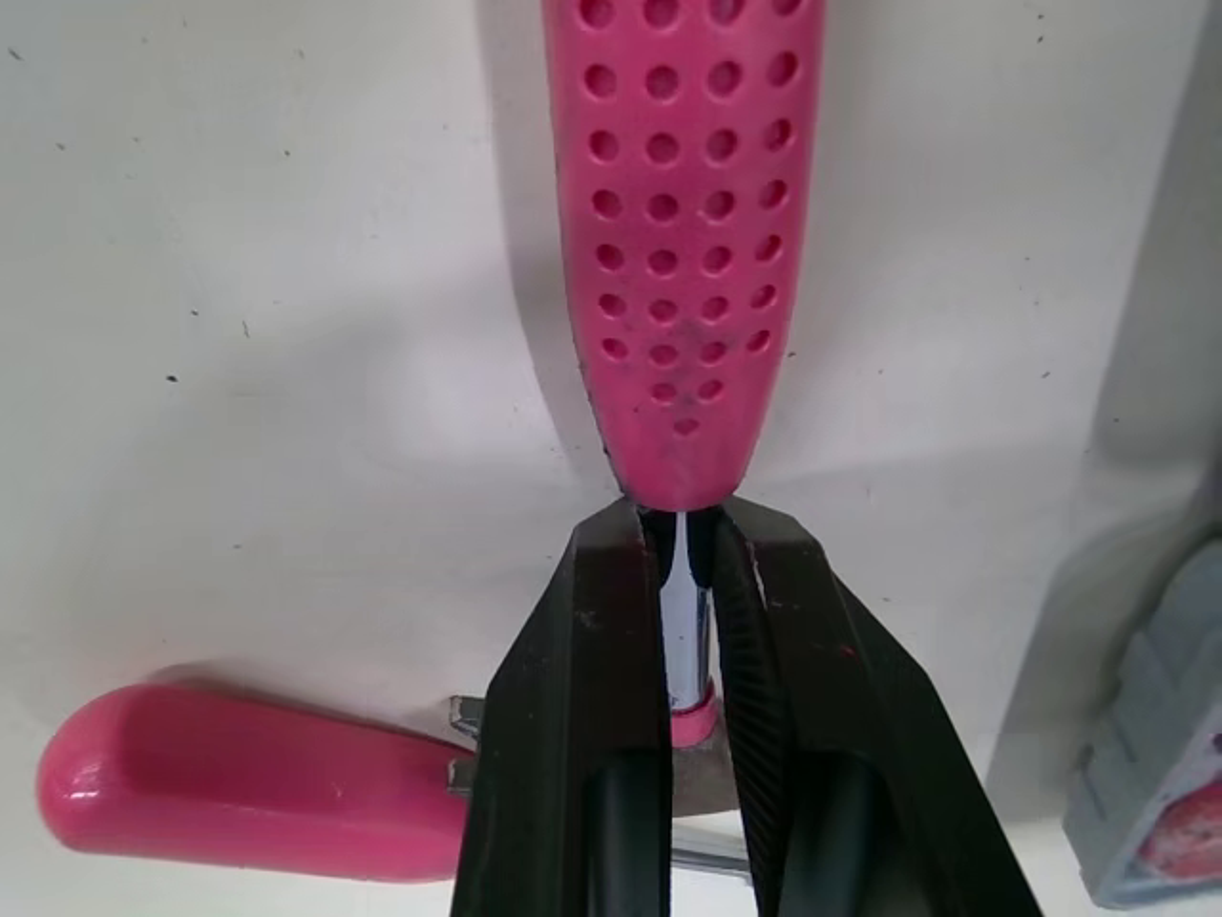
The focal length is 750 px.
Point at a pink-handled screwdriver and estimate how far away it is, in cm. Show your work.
Location: (231, 784)
Edge pixels: (244, 868), (261, 695)
Apparent size = sqrt((261 - 244)**2 + (868 - 695)**2) = 174 px
Physical size ~ 2.5 cm
Depth = focal length * physical size / apparent size = 750 * 2.5 / 174 = 10.8 cm
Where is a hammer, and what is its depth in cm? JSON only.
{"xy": [686, 230], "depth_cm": 6.5}
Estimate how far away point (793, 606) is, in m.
0.07
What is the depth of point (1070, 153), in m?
0.07
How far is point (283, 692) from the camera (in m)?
0.12
